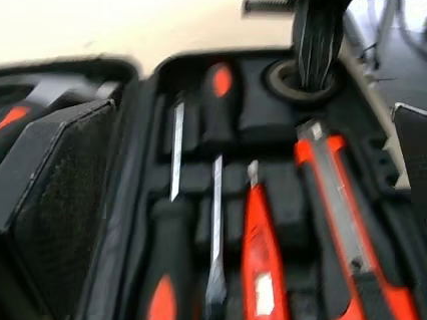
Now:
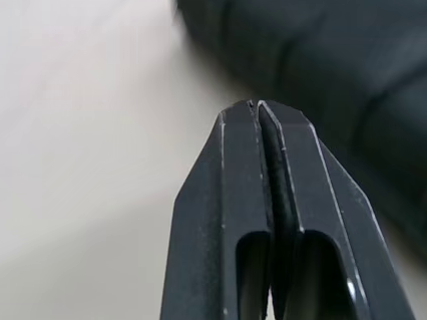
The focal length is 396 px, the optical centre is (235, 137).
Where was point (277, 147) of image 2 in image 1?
on the gripper
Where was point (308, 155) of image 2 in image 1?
on the gripper
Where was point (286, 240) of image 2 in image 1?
on the gripper
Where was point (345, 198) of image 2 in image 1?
on the gripper
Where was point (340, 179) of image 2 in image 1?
on the gripper
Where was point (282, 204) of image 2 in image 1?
on the gripper
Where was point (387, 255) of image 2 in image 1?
on the gripper
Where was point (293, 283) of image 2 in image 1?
on the gripper
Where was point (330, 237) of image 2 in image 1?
on the gripper
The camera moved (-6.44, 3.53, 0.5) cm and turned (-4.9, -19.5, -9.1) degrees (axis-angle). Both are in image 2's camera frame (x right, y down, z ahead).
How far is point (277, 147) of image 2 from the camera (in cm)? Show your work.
Same point in image 1: it moves with the camera, so can't triangulate
Depth by eye ≈ 7.1 cm
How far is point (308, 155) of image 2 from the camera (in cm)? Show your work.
Same point in image 1: it moves with the camera, so can't triangulate
Depth by eye ≈ 6.8 cm
